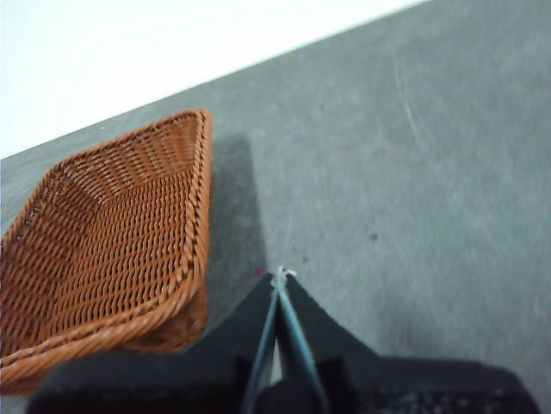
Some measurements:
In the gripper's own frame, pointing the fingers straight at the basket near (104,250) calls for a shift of 6 inches to the left and 4 inches down.
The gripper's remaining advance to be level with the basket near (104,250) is 8 inches.
